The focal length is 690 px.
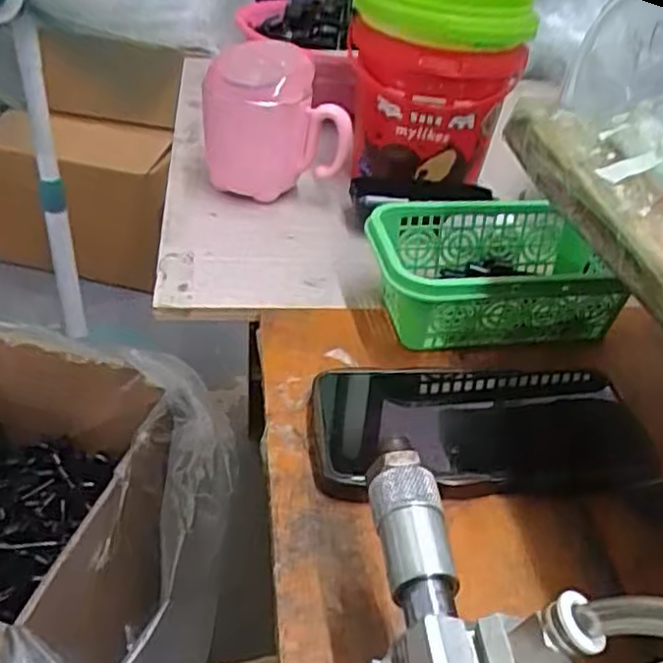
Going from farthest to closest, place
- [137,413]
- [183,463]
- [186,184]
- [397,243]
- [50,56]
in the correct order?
[50,56]
[137,413]
[183,463]
[186,184]
[397,243]

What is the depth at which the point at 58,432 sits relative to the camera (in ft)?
2.73

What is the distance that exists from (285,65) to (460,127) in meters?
0.14

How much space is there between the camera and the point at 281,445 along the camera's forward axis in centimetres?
34.1

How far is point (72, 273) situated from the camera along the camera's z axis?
125.7 centimetres

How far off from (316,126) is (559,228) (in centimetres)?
19.3

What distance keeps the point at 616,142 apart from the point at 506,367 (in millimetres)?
152

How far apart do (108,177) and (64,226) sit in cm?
32.0

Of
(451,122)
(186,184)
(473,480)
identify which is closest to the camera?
(473,480)

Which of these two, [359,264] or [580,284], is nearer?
[580,284]

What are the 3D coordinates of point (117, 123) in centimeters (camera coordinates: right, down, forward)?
(-47.2, -46.0, 154.7)

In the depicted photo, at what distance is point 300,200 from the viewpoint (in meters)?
0.54

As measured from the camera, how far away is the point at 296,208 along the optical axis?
53.4 centimetres

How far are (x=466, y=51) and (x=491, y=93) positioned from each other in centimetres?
3.5

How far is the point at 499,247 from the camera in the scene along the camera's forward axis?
45.6cm

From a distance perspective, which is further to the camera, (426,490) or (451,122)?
(451,122)

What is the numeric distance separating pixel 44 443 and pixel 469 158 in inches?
24.04

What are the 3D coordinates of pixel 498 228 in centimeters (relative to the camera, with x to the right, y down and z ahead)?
(10.9, -6.7, 45.0)

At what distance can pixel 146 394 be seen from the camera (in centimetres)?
76.0

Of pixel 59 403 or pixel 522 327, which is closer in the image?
pixel 522 327

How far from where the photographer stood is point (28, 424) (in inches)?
32.96

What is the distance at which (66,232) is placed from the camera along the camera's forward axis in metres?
1.18

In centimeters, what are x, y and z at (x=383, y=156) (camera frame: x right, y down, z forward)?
(4.0, -13.6, 54.0)
